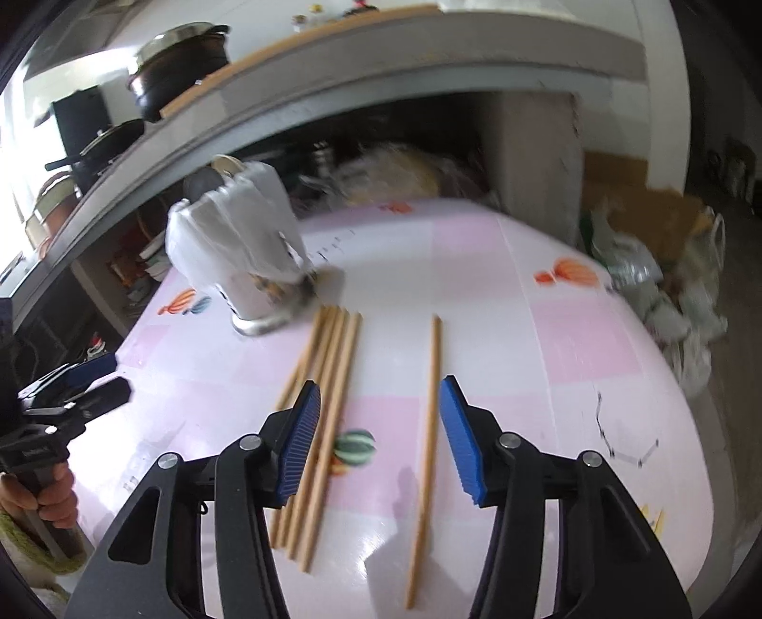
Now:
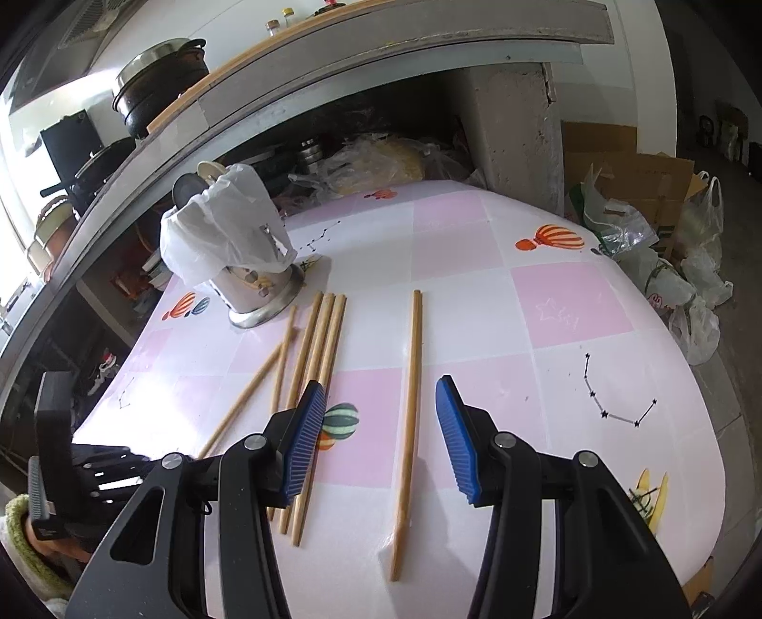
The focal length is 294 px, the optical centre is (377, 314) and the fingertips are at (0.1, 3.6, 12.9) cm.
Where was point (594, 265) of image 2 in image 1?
[608, 305]
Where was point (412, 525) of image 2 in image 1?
[430, 557]
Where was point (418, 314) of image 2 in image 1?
[438, 343]
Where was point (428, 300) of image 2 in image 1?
[448, 328]
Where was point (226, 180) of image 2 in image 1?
[247, 179]
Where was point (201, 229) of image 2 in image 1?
[214, 229]
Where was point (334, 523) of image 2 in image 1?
[347, 551]
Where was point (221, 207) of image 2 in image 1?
[239, 209]
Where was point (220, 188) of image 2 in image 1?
[241, 188]
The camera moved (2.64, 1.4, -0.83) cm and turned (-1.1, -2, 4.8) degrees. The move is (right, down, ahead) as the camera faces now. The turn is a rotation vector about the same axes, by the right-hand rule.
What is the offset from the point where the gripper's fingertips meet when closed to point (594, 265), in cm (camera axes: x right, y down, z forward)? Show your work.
Match in image 1: (608, 305)
Lens distortion: too large to triangulate
Depth by eye ≈ 22.9 cm
Right of the camera ≈ 21.4 cm
Down from the camera ≈ -4.8 cm
From the fingertips = (right, down, depth) - fingertips = (21.4, -4.8, 22.9) - (0.1, 3.6, 12.9) = (21.3, -8.4, 10.0) cm
Is that point where the fingertips would close? no
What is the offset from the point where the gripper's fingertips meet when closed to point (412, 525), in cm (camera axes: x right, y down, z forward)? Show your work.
Match in image 1: (430, 557)
Lens distortion: too large to triangulate
Depth by eye ≈ 13.9 cm
Right of the camera ≈ 2.1 cm
Down from the camera ≈ 12.4 cm
From the fingertips = (right, down, depth) - fingertips = (2.1, 12.4, 13.9) - (0.1, 3.6, 12.9) = (2.0, 8.8, 1.0) cm
Is that point where the fingertips would close? no
